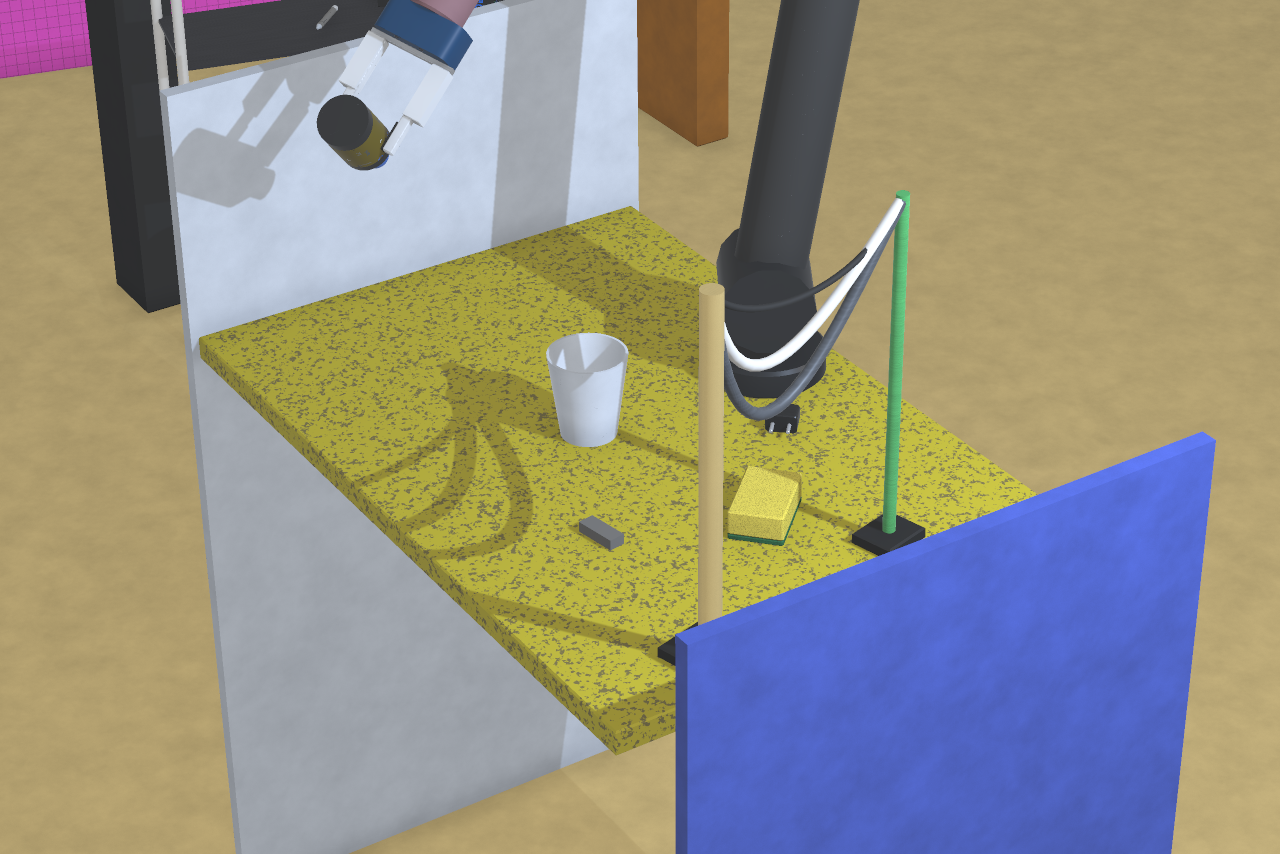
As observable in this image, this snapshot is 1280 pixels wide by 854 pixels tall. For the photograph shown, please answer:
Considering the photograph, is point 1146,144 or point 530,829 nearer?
point 530,829

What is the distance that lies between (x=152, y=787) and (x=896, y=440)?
1.530 metres

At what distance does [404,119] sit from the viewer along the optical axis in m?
3.335

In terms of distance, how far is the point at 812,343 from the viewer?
349.2cm

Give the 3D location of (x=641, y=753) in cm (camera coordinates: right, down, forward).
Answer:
(0.2, 46.3, 428.2)

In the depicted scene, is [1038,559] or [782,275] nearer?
[1038,559]

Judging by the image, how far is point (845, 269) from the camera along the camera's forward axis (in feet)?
9.691

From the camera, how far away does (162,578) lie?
4.666 meters

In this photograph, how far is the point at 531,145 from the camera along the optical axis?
3733 millimetres

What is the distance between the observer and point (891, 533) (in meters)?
3.189

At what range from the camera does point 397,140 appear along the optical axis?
3.331m

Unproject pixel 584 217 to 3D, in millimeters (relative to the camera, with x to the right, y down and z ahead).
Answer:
(-70, -266, 3832)

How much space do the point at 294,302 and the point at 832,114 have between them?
733mm

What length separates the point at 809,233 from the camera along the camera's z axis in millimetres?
3394

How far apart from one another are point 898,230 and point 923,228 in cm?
264.9

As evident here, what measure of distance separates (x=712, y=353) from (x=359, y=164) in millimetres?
678

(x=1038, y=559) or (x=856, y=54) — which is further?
(x=856, y=54)
